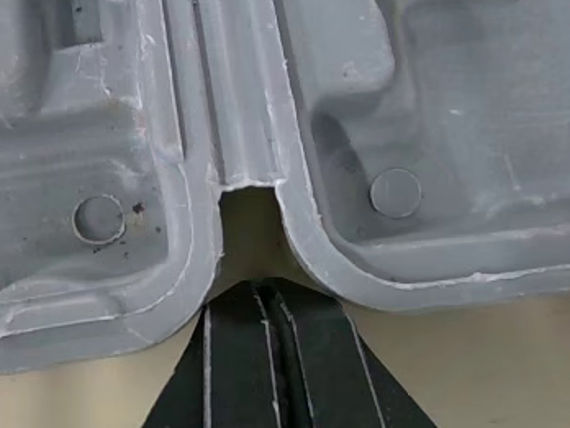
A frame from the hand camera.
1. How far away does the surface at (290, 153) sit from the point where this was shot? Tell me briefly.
Its depth is about 8.3 cm.
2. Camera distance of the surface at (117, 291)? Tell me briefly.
About 7.8 cm from the camera.
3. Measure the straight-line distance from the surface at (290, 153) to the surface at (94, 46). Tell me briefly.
Approximately 4.0 cm.
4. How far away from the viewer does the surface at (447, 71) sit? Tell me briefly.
About 11.2 cm from the camera.
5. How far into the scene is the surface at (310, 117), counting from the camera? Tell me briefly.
The depth is 9.6 cm.
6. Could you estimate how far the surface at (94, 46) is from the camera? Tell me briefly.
The camera is 10.1 cm from the surface at (94, 46).
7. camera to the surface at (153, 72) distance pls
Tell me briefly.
I'd estimate 8.4 cm.
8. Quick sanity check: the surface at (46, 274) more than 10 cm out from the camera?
nope
